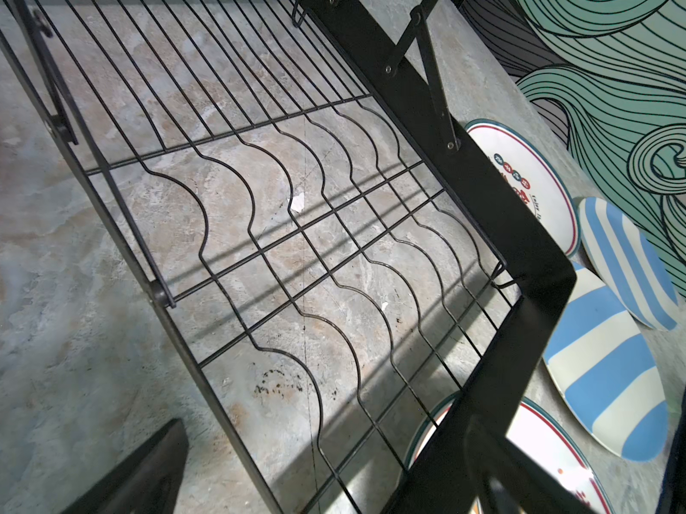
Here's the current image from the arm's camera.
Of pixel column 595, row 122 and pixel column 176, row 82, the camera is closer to pixel column 176, row 82.
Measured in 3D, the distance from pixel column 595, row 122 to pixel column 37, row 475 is 32.4 inches.
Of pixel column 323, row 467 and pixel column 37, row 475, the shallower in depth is pixel column 37, row 475.
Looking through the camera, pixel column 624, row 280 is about 16.8 inches away.
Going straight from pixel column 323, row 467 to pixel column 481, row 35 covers 31.4 inches.
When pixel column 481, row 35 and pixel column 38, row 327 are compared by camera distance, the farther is pixel column 481, row 35.
